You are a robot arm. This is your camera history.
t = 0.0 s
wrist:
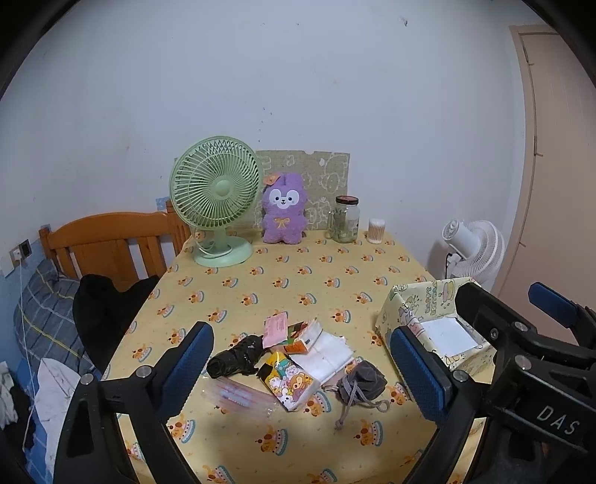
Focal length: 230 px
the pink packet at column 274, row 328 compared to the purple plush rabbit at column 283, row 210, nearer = the pink packet
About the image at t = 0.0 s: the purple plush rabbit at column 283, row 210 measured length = 22.4 centimetres
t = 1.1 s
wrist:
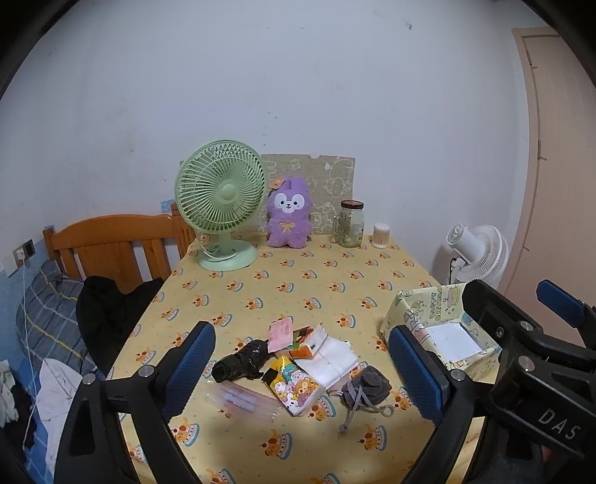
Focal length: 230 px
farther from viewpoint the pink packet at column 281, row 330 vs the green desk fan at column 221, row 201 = the green desk fan
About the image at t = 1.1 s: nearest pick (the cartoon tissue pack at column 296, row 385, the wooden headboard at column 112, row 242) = the cartoon tissue pack
